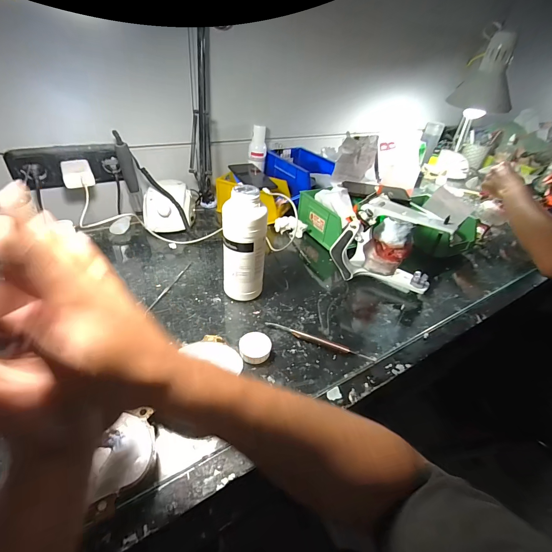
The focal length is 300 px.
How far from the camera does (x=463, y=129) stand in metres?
1.338

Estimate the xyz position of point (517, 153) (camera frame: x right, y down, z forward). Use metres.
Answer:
(1.062, -0.537, 1.339)

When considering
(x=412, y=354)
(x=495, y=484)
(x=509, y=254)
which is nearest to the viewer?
(x=412, y=354)

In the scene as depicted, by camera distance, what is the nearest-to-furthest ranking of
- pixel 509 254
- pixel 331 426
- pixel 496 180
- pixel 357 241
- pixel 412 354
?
pixel 331 426 < pixel 412 354 < pixel 357 241 < pixel 496 180 < pixel 509 254

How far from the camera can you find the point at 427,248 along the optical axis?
737 mm

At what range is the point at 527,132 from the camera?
1.368 meters

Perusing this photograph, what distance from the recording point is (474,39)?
130.1cm

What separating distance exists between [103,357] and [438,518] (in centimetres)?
25.7

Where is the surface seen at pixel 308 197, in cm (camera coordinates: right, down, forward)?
(7.7, -18.6, 72.2)

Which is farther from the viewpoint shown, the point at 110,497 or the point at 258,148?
the point at 258,148

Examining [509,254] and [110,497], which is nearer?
[110,497]

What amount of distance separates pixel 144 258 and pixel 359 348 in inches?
17.55

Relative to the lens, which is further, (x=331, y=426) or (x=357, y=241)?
(x=357, y=241)

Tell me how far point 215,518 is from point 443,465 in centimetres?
123.0

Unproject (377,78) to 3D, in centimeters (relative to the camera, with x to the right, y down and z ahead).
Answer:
(57.7, -112.0, 172.5)

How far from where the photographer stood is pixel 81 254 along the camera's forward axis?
25.3cm

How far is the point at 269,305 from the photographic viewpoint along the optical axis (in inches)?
20.94

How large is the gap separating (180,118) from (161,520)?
76.1cm

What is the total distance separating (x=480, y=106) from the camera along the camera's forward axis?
84.9 centimetres

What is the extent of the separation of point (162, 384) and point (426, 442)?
1.436 metres

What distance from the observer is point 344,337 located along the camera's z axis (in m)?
0.489

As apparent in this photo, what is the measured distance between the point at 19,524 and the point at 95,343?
11.2 cm

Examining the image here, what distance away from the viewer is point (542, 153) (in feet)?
4.754
